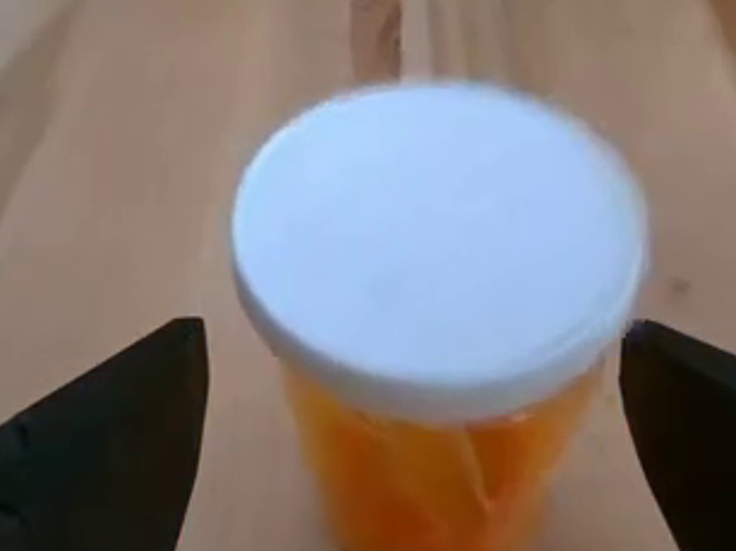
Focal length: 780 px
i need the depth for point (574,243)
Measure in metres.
Its depth is about 0.082 m.
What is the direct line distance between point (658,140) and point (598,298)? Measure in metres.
0.122 m
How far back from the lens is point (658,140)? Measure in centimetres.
Point (658,140) sits about 18.6 cm away.
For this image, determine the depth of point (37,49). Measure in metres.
0.225 m, roughly.
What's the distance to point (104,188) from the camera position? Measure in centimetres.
About 18.5 cm.
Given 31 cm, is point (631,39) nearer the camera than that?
Yes.
